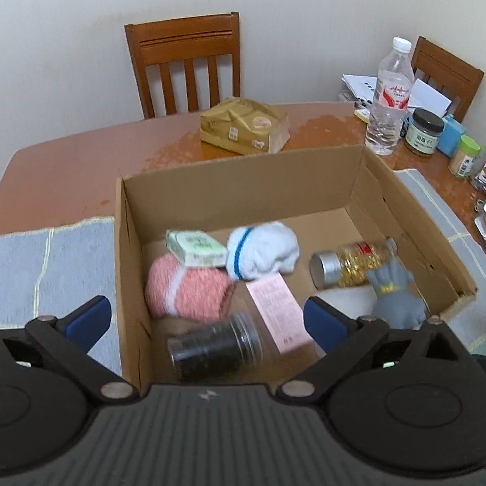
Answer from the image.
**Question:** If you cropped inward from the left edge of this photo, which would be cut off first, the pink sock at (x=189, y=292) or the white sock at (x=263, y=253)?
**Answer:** The pink sock.

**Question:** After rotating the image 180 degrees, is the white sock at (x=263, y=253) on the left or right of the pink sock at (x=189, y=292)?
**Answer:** Left.

